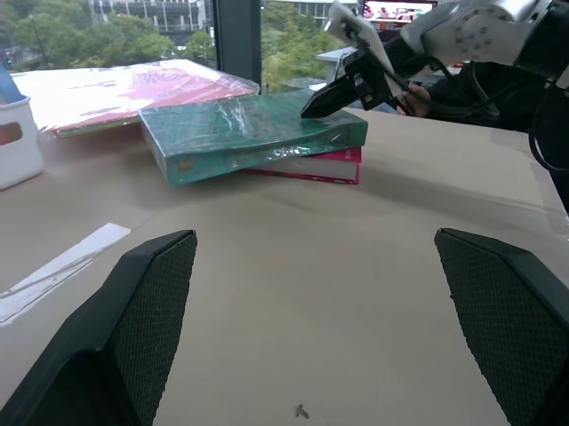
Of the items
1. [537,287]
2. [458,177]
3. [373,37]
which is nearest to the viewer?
[537,287]

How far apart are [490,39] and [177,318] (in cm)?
36.2

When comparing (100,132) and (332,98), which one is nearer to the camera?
(332,98)

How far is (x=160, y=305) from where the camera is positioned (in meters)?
0.074

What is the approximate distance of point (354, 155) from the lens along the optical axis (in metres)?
0.389

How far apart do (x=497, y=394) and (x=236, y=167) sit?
12.08 inches

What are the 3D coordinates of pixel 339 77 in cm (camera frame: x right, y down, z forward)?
(6.0, -15.7, 39.8)

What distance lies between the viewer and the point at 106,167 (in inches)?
16.20

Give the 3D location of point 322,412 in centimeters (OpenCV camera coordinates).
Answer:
(1.9, 10.3, 18.0)

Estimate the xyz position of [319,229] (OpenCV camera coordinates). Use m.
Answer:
(0.031, 0.013, 0.321)

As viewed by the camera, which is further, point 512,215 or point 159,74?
point 159,74

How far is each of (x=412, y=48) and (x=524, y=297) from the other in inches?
13.58

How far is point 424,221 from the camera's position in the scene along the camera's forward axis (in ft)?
1.114

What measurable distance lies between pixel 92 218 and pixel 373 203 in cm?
27.4

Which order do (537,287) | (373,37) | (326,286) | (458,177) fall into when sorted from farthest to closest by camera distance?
(458,177) → (373,37) → (326,286) → (537,287)

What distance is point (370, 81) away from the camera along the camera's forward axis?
14.13 inches

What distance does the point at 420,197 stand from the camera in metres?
0.378

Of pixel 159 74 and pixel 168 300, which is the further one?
pixel 159 74

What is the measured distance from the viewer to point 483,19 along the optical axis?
30.7 centimetres

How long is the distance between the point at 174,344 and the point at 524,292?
7.6 cm

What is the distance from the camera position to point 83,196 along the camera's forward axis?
356 millimetres

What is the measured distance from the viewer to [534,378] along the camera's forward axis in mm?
63

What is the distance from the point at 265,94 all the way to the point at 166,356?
1.487 ft
